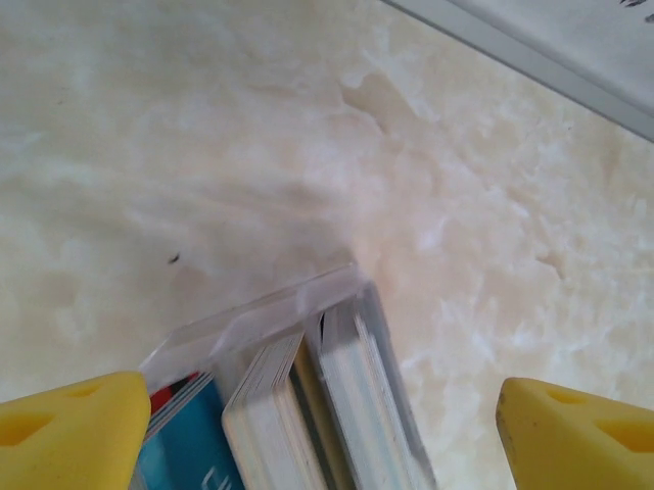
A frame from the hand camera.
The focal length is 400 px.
In the photo, the blue credit card is found to the left of the gripper.
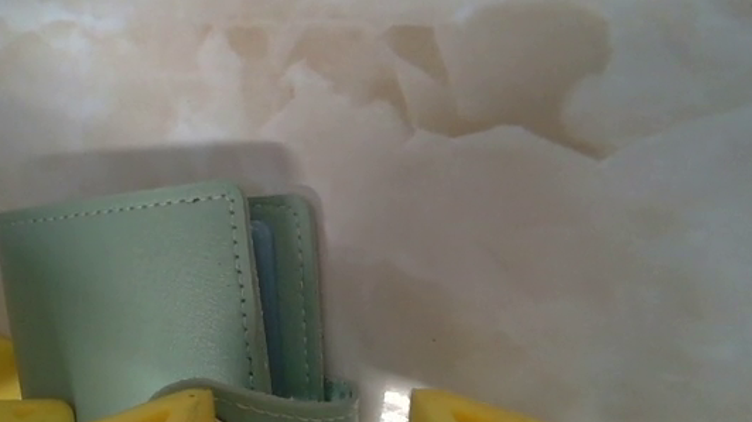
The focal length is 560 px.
In the photo, the card holder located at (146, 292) is found to the left of the gripper.
